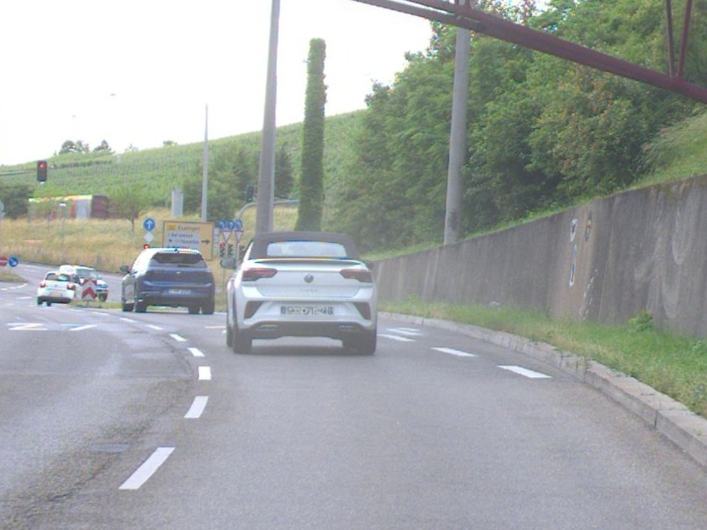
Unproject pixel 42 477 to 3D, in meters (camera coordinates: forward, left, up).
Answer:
(17.49, 1.89, -1.29)

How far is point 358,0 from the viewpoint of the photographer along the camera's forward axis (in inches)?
1770

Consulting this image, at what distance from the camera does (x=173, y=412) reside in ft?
76.6

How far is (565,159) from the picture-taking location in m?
58.0

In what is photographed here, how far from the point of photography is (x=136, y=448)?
19.4 m

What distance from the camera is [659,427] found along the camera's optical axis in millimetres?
22238

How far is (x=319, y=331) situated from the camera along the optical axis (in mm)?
34371

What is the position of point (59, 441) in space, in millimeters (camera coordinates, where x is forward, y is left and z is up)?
(20007, 2047, -1223)

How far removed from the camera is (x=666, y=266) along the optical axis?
37484 millimetres

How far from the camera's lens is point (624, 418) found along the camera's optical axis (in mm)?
23023

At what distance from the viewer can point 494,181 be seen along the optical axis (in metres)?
65.0

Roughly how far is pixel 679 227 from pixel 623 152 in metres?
16.0

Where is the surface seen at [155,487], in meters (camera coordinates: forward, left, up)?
(16.63, 1.15, -1.28)
